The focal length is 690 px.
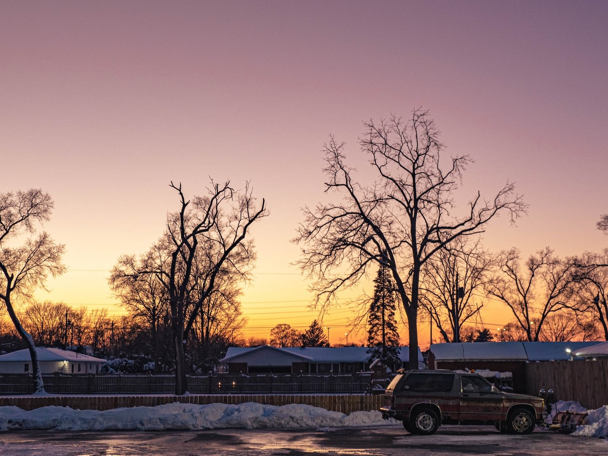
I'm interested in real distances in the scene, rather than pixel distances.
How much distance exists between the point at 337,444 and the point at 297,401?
9472mm

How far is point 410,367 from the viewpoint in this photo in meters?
36.1

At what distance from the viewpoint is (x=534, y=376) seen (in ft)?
107

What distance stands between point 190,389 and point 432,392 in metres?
36.8

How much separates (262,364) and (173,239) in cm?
3115

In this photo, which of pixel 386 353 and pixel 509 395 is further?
pixel 386 353

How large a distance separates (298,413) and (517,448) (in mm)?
9297

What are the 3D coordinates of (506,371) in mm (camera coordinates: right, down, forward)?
(13875, 9843, 46858)

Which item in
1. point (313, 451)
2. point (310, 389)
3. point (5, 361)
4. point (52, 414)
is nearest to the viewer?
point (313, 451)

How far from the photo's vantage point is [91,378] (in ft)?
183

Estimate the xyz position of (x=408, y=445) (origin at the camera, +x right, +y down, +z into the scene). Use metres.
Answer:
(2.58, 5.39, 17.09)

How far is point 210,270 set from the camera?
5726 cm

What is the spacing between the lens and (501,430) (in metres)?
20.4

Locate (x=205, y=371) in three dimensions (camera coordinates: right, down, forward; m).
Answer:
(-10.97, 16.06, 78.36)

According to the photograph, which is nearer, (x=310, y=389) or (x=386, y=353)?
(x=310, y=389)

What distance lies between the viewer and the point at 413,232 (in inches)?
1429

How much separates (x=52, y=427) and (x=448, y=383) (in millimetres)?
12897

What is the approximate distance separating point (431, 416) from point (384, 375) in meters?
25.5

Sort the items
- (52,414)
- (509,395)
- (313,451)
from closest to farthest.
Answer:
(313,451) < (509,395) < (52,414)

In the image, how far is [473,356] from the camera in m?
53.8

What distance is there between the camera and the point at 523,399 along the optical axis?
66.5 feet

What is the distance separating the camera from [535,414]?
20.3 meters

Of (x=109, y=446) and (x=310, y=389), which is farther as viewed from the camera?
(x=310, y=389)
